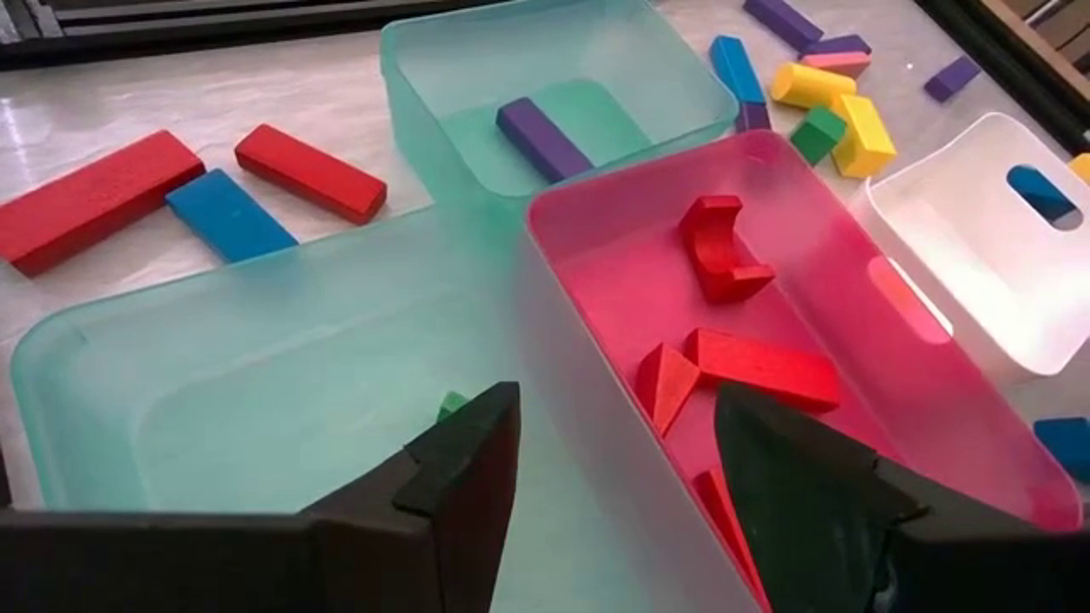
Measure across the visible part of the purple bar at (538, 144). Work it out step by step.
Real span ~ 2.9 cm
Edge pixels: (525, 157), (557, 127)
Span in the image = sqrt((557 - 525)**2 + (157 - 127)**2) = 44 px
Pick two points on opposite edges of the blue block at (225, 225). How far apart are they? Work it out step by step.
Real span ~ 3.0 cm
Edge pixels: (208, 243), (251, 200)
Span in the image = sqrt((251 - 208)**2 + (243 - 200)**2) = 61 px
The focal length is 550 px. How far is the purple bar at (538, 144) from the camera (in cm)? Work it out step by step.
Distance = focal length * real span / span in the image = 550 * 2.9 / 44 = 36.2 cm
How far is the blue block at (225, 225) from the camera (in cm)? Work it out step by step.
Distance = focal length * real span / span in the image = 550 * 3.0 / 61 = 27.0 cm
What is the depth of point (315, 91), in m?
0.34
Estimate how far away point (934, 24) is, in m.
0.61
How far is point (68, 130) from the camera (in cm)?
28.8
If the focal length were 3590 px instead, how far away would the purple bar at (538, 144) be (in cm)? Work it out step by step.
Distance = focal length * real span / span in the image = 3590 * 2.9 / 44 = 236.6 cm
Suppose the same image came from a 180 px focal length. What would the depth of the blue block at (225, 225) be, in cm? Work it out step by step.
Distance = focal length * real span / span in the image = 180 * 3.0 / 61 = 8.9 cm
